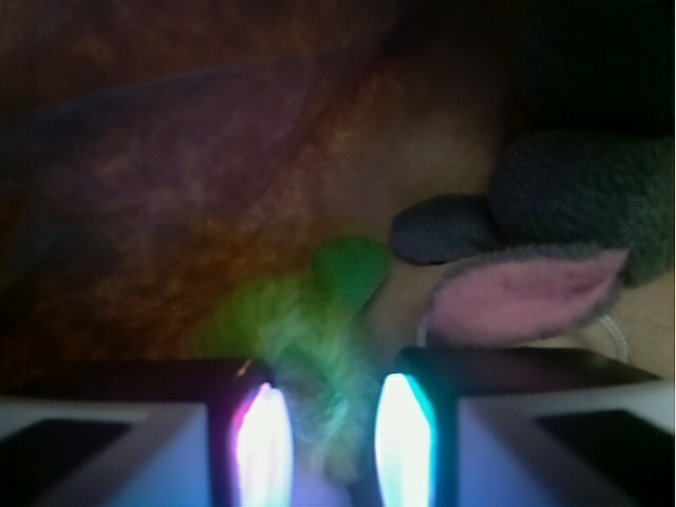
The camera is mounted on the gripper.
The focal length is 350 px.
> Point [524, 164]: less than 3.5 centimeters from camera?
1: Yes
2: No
2
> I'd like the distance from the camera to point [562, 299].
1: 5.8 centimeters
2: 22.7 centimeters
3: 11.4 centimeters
1
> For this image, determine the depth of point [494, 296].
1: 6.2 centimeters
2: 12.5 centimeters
1
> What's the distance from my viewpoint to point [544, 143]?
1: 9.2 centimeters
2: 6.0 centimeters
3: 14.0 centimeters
2
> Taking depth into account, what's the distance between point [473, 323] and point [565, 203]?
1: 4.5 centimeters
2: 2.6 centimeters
2
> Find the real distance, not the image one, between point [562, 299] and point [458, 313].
1.7 centimeters.
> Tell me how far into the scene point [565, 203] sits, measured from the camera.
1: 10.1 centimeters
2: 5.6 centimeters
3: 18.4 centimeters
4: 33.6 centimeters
2
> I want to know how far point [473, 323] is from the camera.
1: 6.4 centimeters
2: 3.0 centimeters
1
